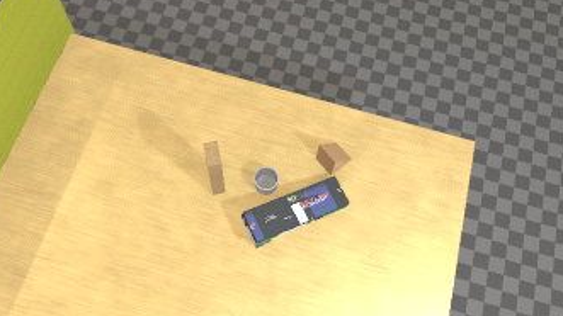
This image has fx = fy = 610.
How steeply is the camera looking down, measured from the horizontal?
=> 69 degrees
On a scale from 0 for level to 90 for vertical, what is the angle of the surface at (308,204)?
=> 12 degrees
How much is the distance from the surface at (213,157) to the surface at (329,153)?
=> 23.8 centimetres
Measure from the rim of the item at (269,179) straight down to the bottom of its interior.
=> 3.4 centimetres
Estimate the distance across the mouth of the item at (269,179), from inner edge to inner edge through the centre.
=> 4.3 centimetres
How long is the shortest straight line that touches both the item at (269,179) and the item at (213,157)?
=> 5.8 centimetres
